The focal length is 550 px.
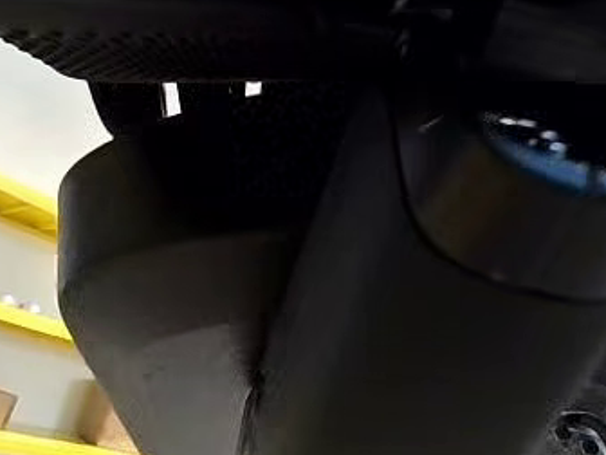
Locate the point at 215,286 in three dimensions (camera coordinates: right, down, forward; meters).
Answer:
(-0.017, 0.011, 0.103)

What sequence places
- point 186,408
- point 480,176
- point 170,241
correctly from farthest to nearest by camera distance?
1. point 186,408
2. point 170,241
3. point 480,176

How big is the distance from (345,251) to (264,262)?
0.077ft

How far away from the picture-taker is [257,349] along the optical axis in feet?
0.369

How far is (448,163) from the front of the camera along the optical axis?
0.206 ft

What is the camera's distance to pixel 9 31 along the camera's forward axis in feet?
0.204

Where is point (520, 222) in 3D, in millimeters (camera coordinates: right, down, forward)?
(24, 0, 63)

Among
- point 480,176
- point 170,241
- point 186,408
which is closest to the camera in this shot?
point 480,176

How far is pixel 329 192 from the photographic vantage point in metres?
0.079

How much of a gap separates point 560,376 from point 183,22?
0.066m

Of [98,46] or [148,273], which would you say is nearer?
[98,46]

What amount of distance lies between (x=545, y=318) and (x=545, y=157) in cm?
2.1

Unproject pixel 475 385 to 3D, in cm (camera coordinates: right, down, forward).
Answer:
(2.3, 2.2, 7.9)

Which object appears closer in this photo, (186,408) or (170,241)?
(170,241)

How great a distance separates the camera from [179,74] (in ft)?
0.257

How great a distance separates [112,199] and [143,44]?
0.053 meters

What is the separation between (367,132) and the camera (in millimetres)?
70

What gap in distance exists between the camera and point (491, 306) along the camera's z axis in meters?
0.070

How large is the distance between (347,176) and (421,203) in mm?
12

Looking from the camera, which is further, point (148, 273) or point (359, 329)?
point (148, 273)

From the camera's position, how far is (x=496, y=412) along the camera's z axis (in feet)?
0.268

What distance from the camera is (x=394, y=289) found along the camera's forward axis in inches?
2.90

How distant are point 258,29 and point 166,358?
89 mm
